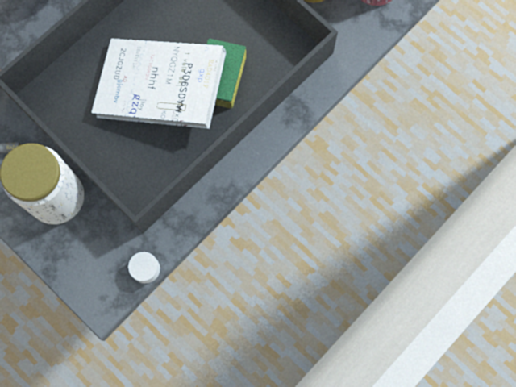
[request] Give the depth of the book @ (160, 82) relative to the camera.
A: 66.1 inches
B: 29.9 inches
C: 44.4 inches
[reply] C
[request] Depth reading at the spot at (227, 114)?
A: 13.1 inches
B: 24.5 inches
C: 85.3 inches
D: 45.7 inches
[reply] D
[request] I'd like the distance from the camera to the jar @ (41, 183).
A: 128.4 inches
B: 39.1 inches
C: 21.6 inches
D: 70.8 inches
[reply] B
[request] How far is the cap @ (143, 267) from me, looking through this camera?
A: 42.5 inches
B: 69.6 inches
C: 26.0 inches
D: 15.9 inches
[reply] A
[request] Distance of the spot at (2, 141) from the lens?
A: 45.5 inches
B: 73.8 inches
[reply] A
